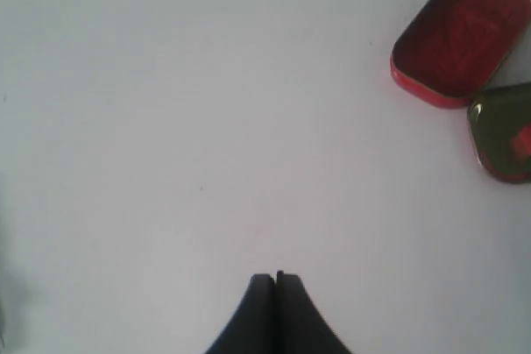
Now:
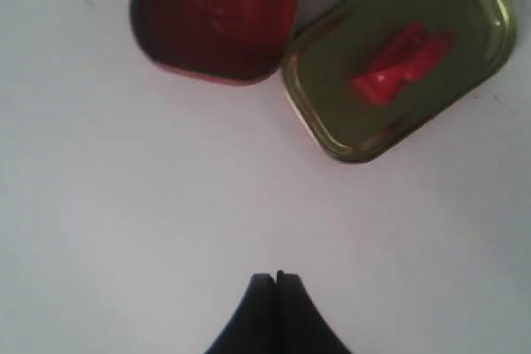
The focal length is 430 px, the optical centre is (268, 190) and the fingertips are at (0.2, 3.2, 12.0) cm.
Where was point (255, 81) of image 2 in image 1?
[451, 102]
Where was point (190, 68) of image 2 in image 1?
[415, 77]
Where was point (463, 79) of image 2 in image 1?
out of view
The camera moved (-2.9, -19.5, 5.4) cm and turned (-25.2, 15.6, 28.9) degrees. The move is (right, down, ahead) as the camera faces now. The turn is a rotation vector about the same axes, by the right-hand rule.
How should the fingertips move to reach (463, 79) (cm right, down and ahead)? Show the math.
Match in image 1: out of view, so can't triangulate
Depth by eye ~ 25.2 cm
Right of the camera = (x - centre x) * depth / focal length = (463 - 268) * 25.2 / 430 = 11.4 cm
Down from the camera = (y - centre y) * depth / focal length = (79 - 190) * 25.2 / 430 = -6.5 cm
From the fingertips = (right, down, depth) - fingertips = (11.4, -6.5, 25.2) - (0.2, 3.2, 12.0) = (11.2, -9.7, 13.2) cm
If I closed now, would that point be between the fingertips? no
